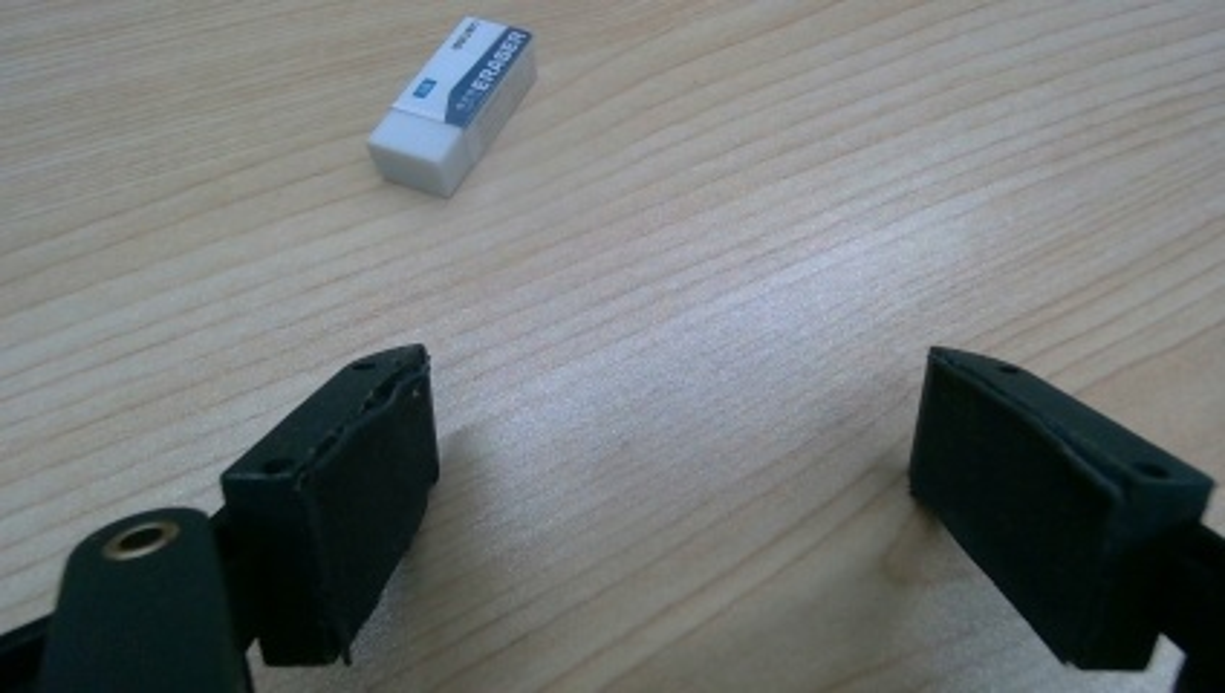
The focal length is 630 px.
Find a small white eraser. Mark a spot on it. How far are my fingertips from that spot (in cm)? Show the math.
Where the fingertips would meet: pixel (666, 388), depth ~ 11.4 cm
Small white eraser: pixel (431, 137), depth ~ 12.3 cm
Forward = object depth - fingertip depth = 12.3 - 11.4 = 0.9 cm
Right of the fingertips ~ -4.5 cm
Down from the fingertips ~ -4.9 cm
Total distance = sqrt(forward**2 + right**2 + down**2) = sqrt(0.9**2 + (-4.5)**2 + (-4.9)**2) = 6.7 cm
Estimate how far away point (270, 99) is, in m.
0.14
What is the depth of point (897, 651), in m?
0.09
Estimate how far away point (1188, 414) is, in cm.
10.7
